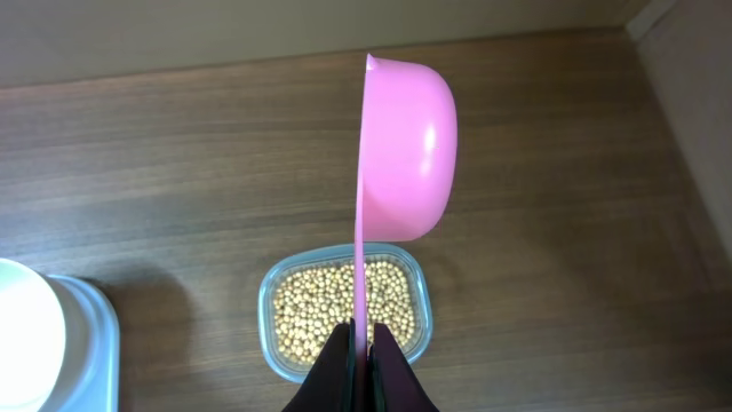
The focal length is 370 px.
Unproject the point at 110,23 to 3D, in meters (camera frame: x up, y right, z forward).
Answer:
(0.207, -0.287, 0.418)

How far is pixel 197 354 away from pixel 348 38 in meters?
0.431

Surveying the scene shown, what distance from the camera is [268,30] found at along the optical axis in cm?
46.5

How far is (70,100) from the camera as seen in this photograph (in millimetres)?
483

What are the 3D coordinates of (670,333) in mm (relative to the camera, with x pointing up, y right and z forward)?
(-148, 356, 424)

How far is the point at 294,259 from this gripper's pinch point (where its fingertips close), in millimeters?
273

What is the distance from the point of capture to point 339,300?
0.370m

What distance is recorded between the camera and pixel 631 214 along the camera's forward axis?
0.467 metres

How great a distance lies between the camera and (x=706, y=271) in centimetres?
44.8

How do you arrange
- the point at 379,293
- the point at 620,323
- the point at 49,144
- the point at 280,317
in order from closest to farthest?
the point at 280,317
the point at 379,293
the point at 620,323
the point at 49,144

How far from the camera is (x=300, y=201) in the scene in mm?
453

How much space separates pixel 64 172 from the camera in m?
0.453

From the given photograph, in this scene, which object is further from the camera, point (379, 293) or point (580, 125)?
point (580, 125)

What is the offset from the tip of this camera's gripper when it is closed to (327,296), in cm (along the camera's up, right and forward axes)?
(-5.6, -3.4, 27.6)

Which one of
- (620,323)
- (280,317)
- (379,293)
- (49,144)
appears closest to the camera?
(280,317)

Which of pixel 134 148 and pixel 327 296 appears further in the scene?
pixel 134 148

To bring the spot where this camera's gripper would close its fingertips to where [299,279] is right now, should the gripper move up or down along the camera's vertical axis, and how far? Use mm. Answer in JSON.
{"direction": "down", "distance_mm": 40}

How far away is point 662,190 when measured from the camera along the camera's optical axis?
47.9 centimetres

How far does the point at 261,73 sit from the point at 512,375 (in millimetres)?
487

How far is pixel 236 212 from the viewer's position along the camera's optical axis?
0.446 m

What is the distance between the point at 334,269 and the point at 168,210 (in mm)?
221

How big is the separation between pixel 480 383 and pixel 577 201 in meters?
0.254

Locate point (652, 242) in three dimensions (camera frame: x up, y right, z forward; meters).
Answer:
(-0.045, 0.361, 0.457)

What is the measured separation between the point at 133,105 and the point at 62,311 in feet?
0.944

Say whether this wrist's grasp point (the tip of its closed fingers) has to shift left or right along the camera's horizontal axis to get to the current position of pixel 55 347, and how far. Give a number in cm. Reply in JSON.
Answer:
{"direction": "left", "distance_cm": 25.1}

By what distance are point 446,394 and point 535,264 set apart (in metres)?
0.182

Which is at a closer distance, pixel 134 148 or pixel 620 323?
pixel 620 323
